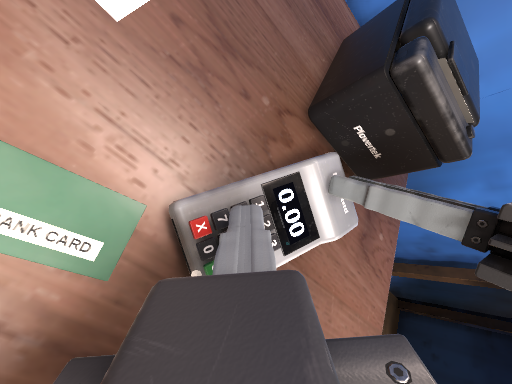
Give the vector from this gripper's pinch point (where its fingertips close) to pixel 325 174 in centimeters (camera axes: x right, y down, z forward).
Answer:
(7.0, -3.3, 4.9)

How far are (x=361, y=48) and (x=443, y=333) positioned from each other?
4.947 feet

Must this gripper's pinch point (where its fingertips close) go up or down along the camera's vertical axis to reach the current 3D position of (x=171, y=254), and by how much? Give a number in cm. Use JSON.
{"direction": "down", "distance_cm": 3.0}

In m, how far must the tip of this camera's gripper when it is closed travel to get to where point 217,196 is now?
0.03

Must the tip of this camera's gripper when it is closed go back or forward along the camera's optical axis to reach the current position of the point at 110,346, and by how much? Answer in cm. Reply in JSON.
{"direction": "back", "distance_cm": 2.0}

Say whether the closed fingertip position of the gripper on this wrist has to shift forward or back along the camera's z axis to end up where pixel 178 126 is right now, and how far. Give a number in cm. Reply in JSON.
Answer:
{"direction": "forward", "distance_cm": 2.8}

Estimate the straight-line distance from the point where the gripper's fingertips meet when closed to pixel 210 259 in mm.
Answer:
42

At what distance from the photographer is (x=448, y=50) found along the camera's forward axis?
22.4cm

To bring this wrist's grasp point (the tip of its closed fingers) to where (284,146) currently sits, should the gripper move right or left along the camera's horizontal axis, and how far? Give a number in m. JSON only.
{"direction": "right", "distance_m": 0.038}

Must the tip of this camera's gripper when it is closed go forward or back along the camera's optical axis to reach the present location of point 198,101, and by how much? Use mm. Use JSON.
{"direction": "forward", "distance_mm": 43}

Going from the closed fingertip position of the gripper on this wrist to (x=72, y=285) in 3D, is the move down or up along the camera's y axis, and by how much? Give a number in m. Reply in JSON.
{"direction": "down", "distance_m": 0.039}

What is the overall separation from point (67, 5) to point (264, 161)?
0.19 metres

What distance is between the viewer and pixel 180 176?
191mm

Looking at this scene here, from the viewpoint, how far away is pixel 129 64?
0.18 m

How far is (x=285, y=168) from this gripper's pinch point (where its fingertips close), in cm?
6.5

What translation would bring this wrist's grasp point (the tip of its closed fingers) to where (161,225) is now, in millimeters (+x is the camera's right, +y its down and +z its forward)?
(-64, 8, 9)

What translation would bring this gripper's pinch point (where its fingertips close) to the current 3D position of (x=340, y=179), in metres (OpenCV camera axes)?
(0.078, -0.028, 0.034)

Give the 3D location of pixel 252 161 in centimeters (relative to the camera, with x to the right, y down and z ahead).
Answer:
(-0.3, -3.0, 23.6)

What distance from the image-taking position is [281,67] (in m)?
0.28

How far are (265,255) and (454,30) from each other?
323 millimetres
